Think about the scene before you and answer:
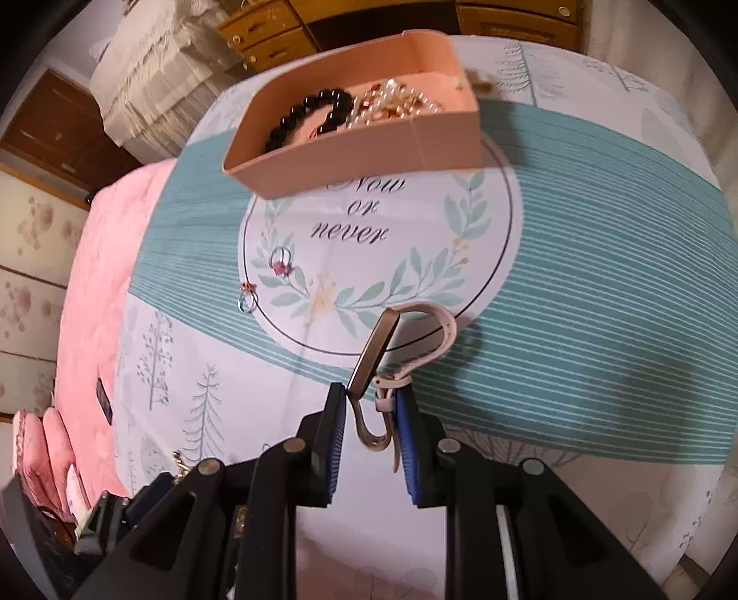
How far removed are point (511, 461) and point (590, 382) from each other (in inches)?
2.31

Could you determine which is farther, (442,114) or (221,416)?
(221,416)

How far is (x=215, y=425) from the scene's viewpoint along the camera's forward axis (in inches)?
7.25

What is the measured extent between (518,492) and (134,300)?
404 mm

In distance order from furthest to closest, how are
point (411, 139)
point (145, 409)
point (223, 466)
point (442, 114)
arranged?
1. point (145, 409)
2. point (411, 139)
3. point (442, 114)
4. point (223, 466)

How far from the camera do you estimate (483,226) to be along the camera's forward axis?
144 millimetres

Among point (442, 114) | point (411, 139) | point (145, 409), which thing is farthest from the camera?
point (145, 409)

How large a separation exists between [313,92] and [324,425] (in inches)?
10.97

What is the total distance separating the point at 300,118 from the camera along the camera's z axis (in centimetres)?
20.9

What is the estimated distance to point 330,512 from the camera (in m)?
0.14

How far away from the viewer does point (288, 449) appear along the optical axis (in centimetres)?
7.6

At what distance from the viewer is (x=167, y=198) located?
0.923 ft

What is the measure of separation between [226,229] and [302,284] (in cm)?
10.7

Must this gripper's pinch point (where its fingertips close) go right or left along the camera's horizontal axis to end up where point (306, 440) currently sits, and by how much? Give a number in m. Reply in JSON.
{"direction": "left", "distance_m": 0.022}

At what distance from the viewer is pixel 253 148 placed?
0.622 ft

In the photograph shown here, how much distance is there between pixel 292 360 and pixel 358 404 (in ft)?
0.20

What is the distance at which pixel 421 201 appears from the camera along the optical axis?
159 millimetres

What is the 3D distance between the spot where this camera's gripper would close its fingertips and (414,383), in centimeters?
2.6

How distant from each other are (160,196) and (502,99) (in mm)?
428

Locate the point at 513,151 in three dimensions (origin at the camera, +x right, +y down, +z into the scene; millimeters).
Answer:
(94, -109, 144)

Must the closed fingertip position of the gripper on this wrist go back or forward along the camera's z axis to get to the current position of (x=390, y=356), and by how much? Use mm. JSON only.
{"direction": "forward", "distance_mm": 20}

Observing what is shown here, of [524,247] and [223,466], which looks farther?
[524,247]

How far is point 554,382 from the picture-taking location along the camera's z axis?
0.389 ft

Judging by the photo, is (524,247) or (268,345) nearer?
(524,247)

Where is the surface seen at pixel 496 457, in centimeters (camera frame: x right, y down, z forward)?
(6.5, 7.2, 12.2)

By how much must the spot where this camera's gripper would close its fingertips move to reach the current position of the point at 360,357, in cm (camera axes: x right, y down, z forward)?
(-0.5, -1.9, -0.5)

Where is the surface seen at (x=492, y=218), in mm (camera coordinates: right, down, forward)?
(70, -56, 143)
